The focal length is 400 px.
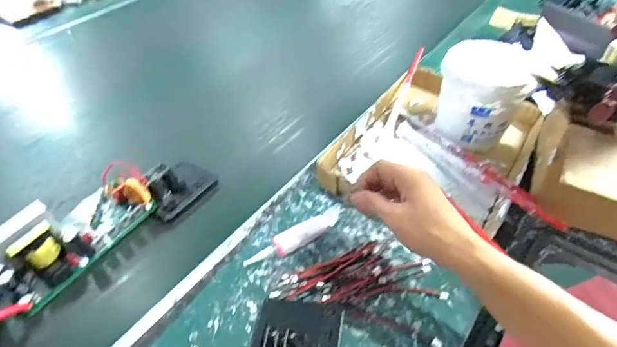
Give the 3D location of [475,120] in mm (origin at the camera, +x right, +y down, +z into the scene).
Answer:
(237, -74, 564)

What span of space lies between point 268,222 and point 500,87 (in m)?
0.350

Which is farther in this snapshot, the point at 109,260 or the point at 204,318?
the point at 109,260

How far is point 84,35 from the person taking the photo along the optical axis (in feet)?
5.075

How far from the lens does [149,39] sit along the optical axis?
1800 mm

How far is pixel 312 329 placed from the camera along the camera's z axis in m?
0.409

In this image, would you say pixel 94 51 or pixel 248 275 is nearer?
pixel 248 275

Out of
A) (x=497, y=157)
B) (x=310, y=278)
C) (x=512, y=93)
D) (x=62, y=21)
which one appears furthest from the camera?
(x=62, y=21)

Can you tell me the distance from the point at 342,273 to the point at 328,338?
0.257 ft

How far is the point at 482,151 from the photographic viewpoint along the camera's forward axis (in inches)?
23.58

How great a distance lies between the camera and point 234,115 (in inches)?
85.65

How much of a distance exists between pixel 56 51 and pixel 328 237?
1450 millimetres

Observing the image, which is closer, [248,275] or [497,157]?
[248,275]

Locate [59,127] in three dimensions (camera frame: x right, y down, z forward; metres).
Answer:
(-0.965, -0.179, 1.541)

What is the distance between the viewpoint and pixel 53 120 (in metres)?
1.515

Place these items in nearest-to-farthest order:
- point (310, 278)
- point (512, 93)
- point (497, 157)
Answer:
point (310, 278) < point (512, 93) < point (497, 157)

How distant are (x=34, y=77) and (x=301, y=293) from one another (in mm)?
1455

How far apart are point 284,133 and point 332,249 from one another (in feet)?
6.347

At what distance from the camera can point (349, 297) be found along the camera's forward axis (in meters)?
0.439

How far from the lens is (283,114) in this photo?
7.603 ft

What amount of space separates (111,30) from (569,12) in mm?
1641

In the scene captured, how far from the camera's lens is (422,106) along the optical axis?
0.675 meters

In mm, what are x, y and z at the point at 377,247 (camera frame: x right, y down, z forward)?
(83, 90, 478)
